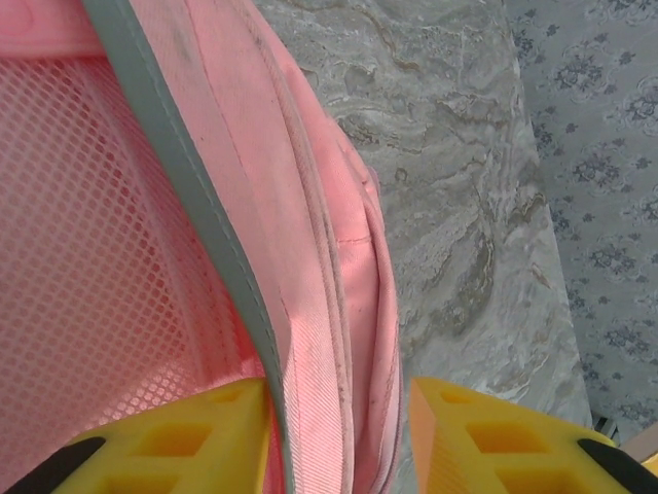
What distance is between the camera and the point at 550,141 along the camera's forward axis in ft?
1.677

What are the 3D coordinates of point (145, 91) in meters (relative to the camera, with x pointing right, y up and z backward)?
(-0.038, 0.032, -0.082)

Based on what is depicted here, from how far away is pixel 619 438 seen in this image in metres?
0.586

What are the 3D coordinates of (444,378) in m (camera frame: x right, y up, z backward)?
(0.095, -0.112, -0.345)

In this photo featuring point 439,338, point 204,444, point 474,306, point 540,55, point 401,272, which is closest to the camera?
point 204,444

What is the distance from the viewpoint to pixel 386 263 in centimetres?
18.8

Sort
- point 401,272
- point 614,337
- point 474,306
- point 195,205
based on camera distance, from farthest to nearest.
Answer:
point 614,337, point 474,306, point 401,272, point 195,205

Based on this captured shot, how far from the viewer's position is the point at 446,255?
352mm

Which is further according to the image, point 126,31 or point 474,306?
point 474,306

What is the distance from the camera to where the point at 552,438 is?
0.063 metres

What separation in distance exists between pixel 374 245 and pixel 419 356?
6.85 inches

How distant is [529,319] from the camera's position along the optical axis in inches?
17.21

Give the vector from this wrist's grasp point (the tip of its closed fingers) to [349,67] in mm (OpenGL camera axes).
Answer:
(10, 165, -197)

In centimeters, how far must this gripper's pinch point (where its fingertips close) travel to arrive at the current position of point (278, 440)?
1.8

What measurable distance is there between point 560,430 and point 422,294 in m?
0.267

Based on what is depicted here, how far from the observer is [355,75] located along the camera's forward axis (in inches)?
11.55

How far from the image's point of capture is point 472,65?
15.18 inches

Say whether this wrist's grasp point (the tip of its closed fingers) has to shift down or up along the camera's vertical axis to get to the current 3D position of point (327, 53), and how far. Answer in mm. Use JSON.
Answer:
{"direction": "up", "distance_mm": 170}

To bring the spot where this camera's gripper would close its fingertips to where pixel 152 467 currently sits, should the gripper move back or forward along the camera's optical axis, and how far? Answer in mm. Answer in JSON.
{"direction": "back", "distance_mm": 35}

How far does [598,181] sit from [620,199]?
0.103 feet

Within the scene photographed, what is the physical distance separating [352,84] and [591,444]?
27.5 centimetres

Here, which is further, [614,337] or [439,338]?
[614,337]

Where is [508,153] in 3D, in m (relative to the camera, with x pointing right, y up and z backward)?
(0.183, 0.098, -0.421)

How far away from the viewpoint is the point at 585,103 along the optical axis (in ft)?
1.541

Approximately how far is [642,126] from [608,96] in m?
0.049

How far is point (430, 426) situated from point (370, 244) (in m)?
0.115
